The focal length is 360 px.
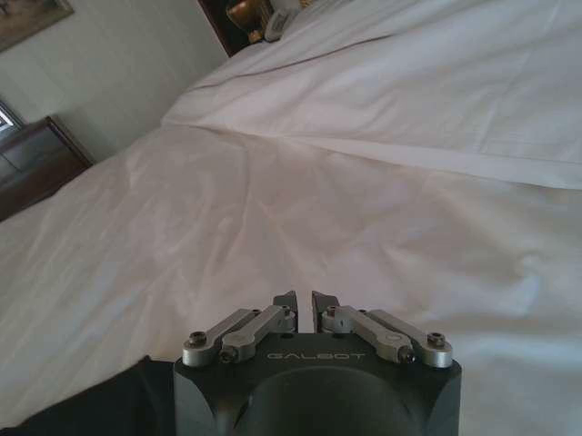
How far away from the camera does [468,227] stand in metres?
0.272

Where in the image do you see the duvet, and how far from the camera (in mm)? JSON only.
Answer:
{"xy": [364, 209], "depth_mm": 351}

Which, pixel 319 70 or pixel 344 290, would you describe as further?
pixel 319 70

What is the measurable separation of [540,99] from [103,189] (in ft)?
3.172

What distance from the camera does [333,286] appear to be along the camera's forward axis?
0.289 m

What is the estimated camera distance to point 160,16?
2.979 m

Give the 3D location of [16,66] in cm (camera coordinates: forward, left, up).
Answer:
(265.4, 202.9, 116.2)

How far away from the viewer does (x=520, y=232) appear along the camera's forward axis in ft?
0.800

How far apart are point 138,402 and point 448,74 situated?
1.343 ft

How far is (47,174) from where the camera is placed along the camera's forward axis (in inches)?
99.77

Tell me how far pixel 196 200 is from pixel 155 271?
0.143 m

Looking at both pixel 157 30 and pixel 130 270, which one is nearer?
pixel 130 270

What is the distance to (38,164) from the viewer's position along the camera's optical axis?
2492 mm

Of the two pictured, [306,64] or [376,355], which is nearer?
[376,355]

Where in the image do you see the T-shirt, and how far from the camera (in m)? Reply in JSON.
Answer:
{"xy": [101, 403], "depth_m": 0.315}

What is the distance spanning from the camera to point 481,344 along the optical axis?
0.206 metres

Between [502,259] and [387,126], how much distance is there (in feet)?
0.651

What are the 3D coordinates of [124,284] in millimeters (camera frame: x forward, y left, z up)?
(476, 218, -86)

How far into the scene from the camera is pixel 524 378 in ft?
0.605
